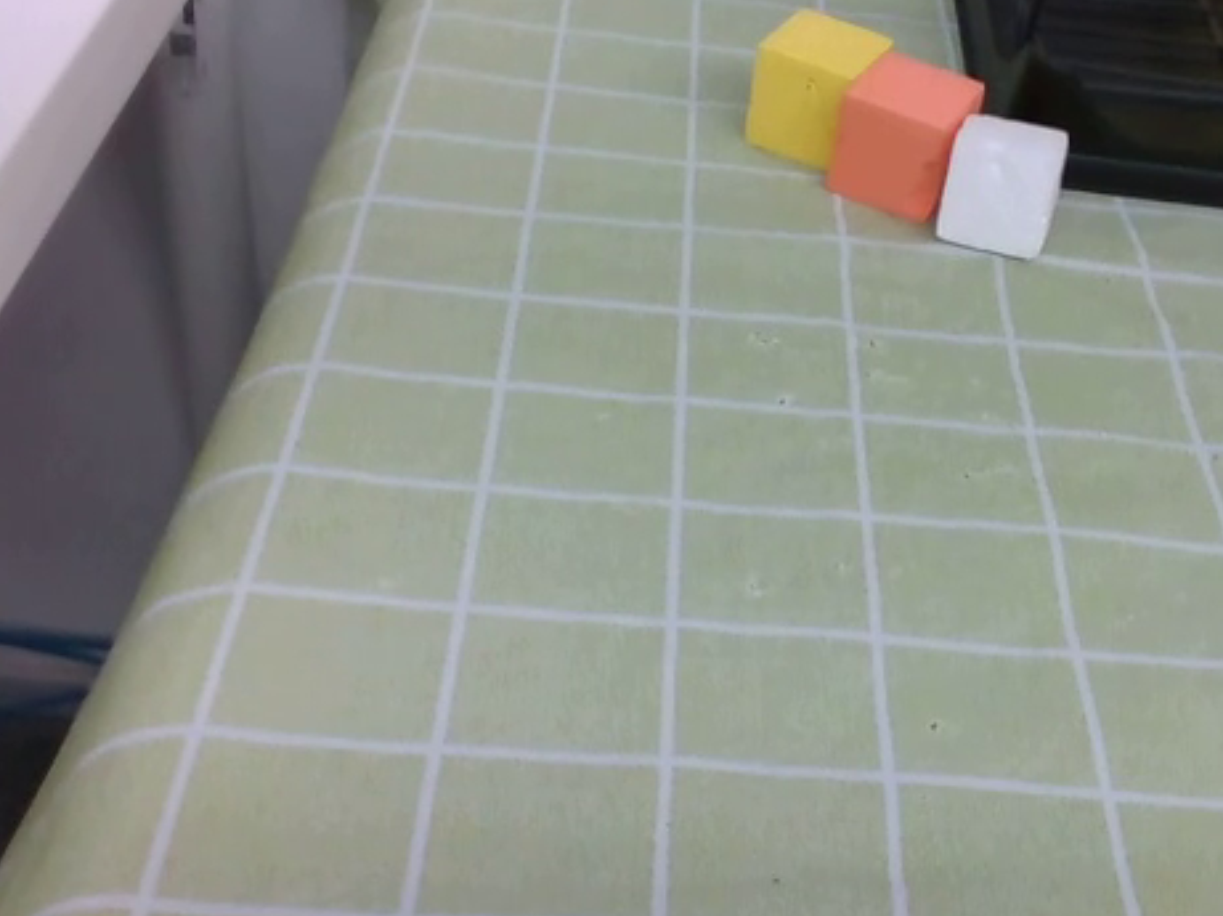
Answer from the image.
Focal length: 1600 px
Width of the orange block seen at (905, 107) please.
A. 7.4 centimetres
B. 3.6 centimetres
B
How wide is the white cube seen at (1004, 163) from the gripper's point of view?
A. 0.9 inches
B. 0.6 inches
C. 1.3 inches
C
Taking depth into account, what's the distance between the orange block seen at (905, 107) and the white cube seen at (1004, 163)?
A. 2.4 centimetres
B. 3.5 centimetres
B
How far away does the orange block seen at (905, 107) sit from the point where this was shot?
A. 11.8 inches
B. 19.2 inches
B
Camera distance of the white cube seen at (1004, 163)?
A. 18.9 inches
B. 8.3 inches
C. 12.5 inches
A
